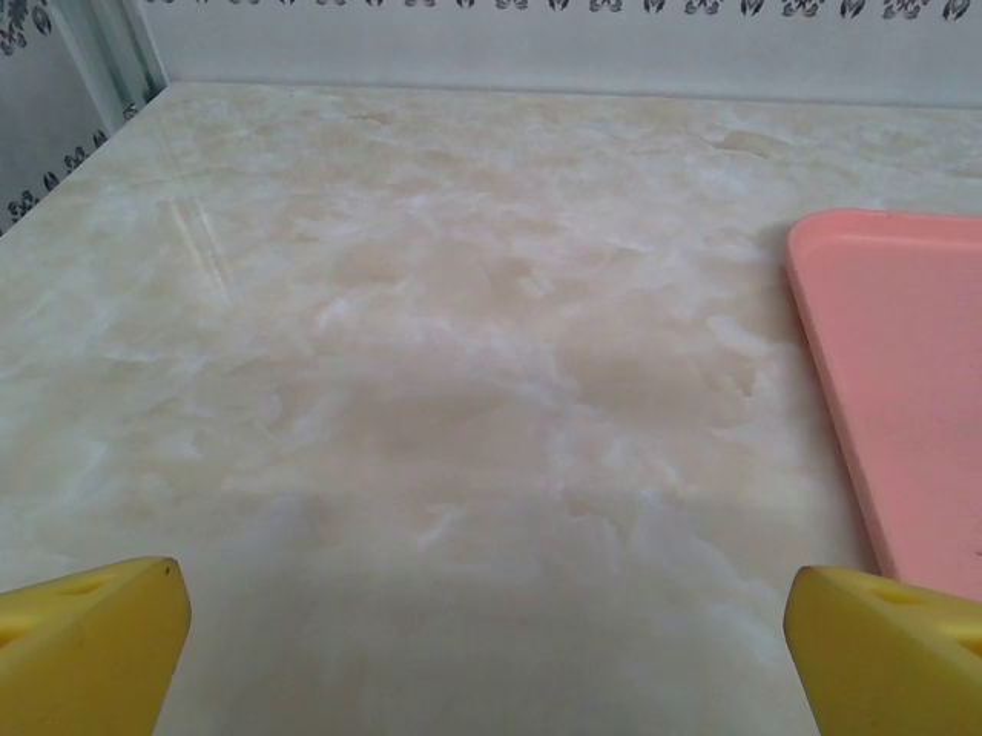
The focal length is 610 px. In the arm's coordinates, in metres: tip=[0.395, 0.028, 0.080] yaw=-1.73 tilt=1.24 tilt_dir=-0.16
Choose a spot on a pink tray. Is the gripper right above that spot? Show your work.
Pink tray: pixel (887, 282)
Where the gripper would land: (479, 721)
Gap right in the picture ≈ 0.165 m
Gap up in the picture ≈ 0.159 m
Picture right, in the arm's axes = (cos(yaw), sin(yaw)) = (cos(-1.73), sin(-1.73)) = (-0.159, -0.987)
Picture up, in the arm's axes = (-sin(yaw), cos(yaw)) = (0.987, -0.159)
Move = gap right · picture right + gap up · picture up = 0.165 · (-0.159, -0.987) + 0.159 · (0.987, -0.159) = (0.131, -0.188) m
Goal = tip + move = (0.395, 0.028) + (0.131, -0.188) = (0.526, -0.160) m
Distance to move = √(0.131² + (-0.188)²) = 0.229 m
Lined up (within 0.02 m)? 0.229 ≥ 0.02, so no
